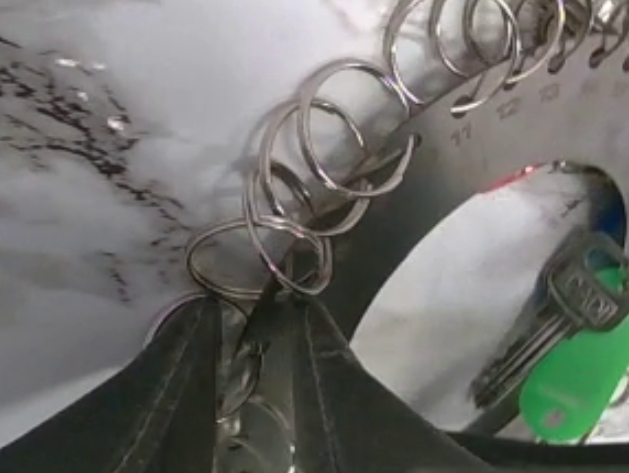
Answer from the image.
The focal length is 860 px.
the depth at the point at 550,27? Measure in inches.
6.5 inches.
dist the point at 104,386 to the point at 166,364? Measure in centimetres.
1.1 centimetres.
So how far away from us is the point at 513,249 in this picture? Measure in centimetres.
20.1 centimetres.
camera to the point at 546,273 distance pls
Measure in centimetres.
21.4 centimetres.
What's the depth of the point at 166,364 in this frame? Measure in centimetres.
11.1 centimetres.
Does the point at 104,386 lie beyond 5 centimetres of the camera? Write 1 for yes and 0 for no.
1
